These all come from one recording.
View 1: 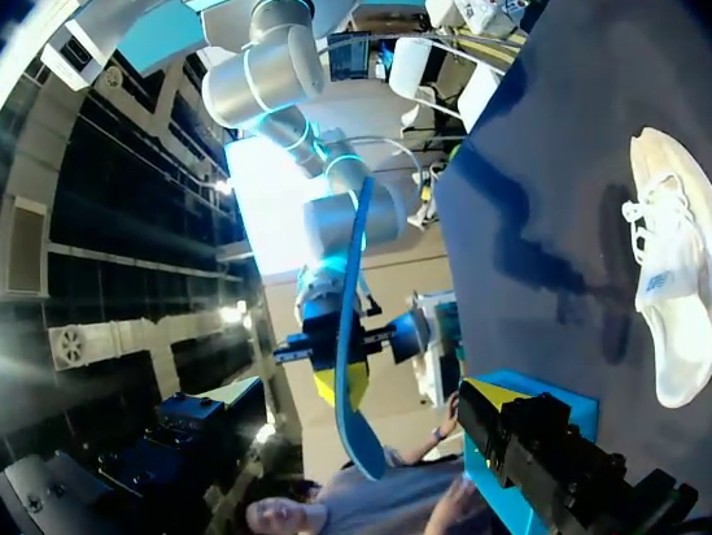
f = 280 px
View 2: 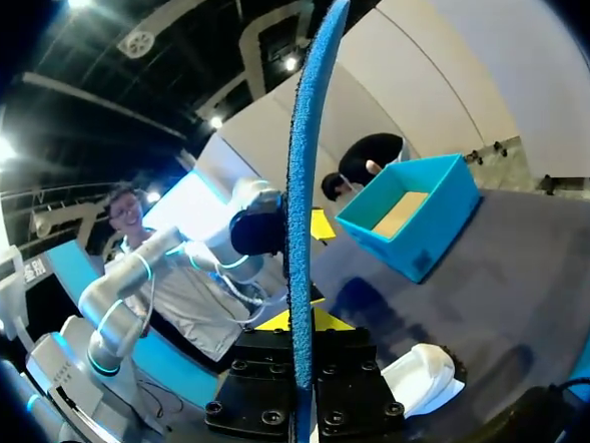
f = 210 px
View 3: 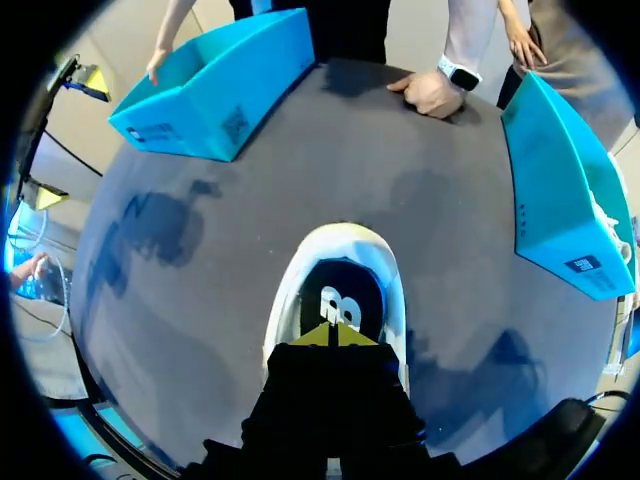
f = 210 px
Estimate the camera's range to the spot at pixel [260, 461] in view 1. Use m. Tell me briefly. The depth is 4.72 m.
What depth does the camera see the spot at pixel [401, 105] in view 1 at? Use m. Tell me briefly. 2.23 m.
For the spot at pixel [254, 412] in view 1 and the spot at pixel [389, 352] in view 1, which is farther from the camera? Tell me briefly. The more distant is the spot at pixel [389, 352] in view 1.
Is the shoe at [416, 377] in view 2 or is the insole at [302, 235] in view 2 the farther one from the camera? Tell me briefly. Looks like the shoe.
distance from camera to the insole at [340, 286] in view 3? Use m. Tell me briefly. Close to 0.13 m.
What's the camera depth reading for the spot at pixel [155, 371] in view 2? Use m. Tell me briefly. Close to 1.53 m.
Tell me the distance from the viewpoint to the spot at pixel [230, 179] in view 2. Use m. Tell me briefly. 1.93 m.
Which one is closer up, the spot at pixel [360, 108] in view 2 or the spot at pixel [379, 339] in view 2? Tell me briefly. The spot at pixel [379, 339] in view 2 is closer.
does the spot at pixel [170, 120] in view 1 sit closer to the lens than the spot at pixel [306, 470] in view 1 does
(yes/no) No.
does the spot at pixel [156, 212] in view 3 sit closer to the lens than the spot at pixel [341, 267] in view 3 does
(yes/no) No.
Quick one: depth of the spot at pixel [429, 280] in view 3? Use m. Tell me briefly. Close to 0.20 m.
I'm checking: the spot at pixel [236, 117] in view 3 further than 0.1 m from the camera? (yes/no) Yes.
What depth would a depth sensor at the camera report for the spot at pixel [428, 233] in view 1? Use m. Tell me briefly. I'd say 2.33 m.
